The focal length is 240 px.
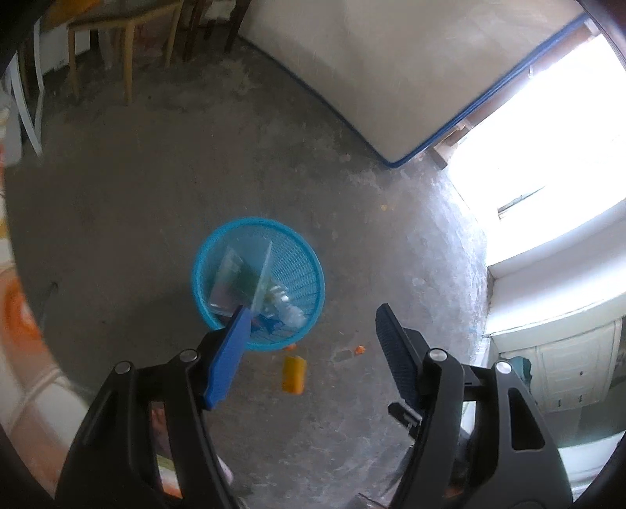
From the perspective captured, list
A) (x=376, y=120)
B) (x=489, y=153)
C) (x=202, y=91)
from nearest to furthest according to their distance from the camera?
(x=202, y=91)
(x=376, y=120)
(x=489, y=153)

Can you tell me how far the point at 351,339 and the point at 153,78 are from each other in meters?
1.31

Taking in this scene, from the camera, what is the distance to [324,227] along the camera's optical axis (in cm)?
78.0

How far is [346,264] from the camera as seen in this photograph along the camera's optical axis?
0.76 metres

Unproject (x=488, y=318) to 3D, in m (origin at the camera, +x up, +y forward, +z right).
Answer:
(-0.428, 1.154, 1.085)

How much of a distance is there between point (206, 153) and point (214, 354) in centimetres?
77.0

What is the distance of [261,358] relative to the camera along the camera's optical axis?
0.55 m

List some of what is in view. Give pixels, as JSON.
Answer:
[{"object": "blue mesh trash basket", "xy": [305, 250]}, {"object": "bright doorway", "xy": [548, 156]}]

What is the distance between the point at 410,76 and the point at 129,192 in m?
1.13

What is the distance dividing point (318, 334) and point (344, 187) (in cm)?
55.1

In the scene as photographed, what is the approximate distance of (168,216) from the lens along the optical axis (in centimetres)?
56.6

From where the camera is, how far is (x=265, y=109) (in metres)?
0.87

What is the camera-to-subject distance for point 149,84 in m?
0.66

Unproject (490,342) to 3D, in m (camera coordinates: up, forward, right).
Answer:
(-0.529, 1.026, 1.009)

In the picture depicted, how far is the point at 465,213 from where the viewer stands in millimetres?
1373

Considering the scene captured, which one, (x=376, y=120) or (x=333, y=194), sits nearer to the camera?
(x=333, y=194)

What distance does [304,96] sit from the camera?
1.03 m

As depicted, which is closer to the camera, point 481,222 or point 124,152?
point 124,152
